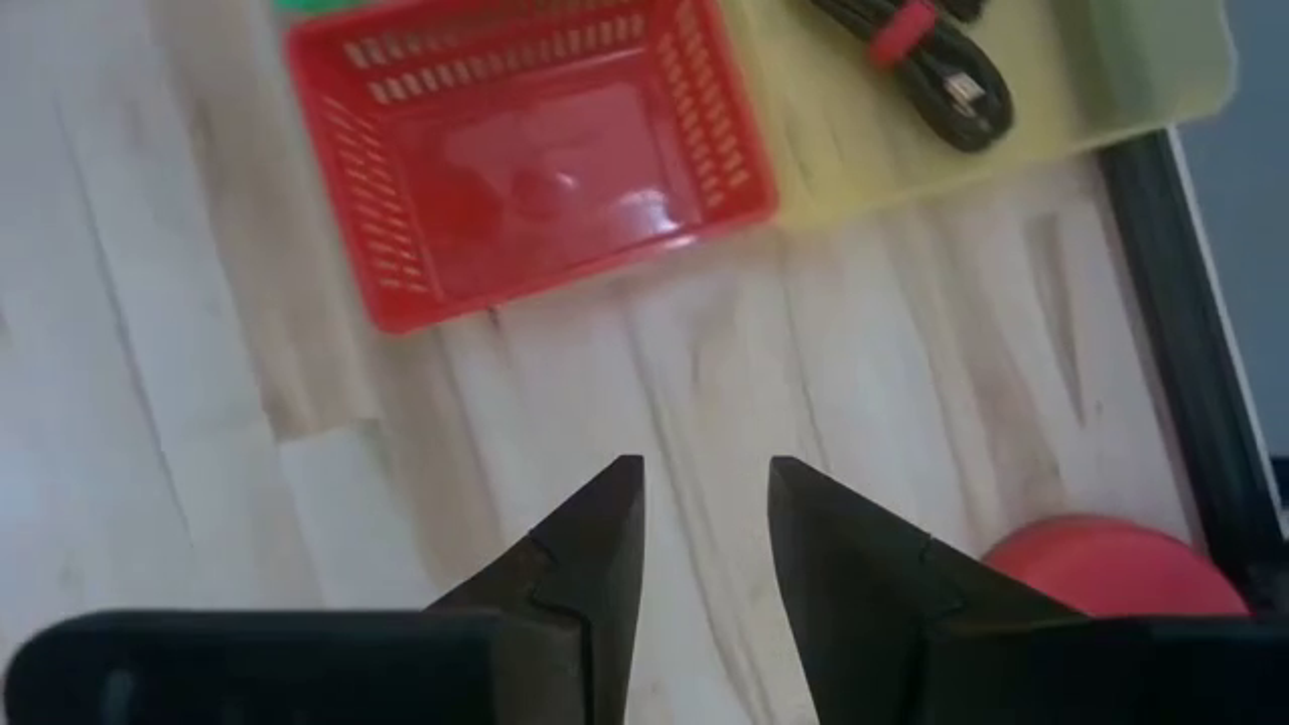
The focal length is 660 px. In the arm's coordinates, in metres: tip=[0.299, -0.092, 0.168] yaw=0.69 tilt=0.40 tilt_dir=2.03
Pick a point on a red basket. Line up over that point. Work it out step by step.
Red basket: at (528, 150)
Spot straight below the gripper: (632, 423)
Offset right in the image: about -0.046 m
Offset up in the image: about 0.118 m
Image right, in the arm's axes = (cos(yaw), sin(yaw)) = (cos(0.69), sin(0.69)) = (0.771, 0.637)
Image up, in the arm's axes = (-sin(yaw), cos(yaw)) = (-0.637, 0.771)
Move = offset right * image right + offset up * image up = -0.046 * (0.771, 0.637) + 0.118 * (-0.637, 0.771) = (-0.111, 0.062) m
Goal = tip + move = (0.299, -0.092) + (-0.111, 0.062) = (0.188, -0.030) m
Length of the move = sqrt((-0.111)^2 + 0.062^2) = 0.127 m
Already lined up (within 0.02 m)? 0.127 >= 0.02, so no
